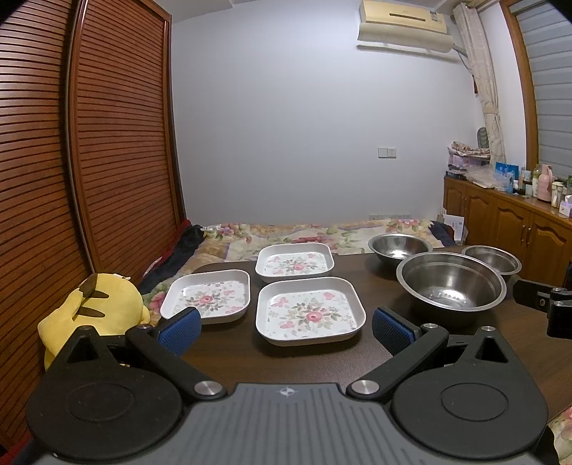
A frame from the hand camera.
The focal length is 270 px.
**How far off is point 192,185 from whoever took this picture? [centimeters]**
222.3 centimeters

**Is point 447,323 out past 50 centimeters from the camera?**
No

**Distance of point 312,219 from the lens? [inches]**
90.4 inches

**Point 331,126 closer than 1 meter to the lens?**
No

